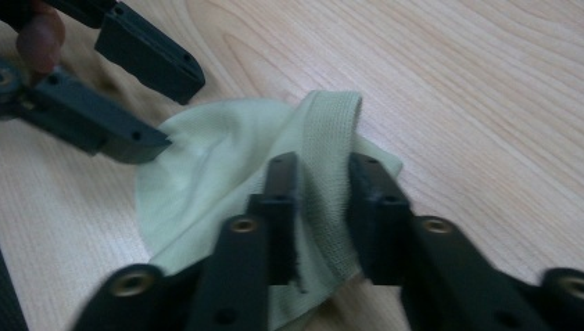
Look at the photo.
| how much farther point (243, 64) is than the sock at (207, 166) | 1.6 in. |
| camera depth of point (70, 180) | 4.8 in. |
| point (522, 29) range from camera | 5.9 in. |
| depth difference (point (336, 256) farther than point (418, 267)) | 1.0 in. |
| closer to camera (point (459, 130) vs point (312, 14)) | Point (459, 130). |
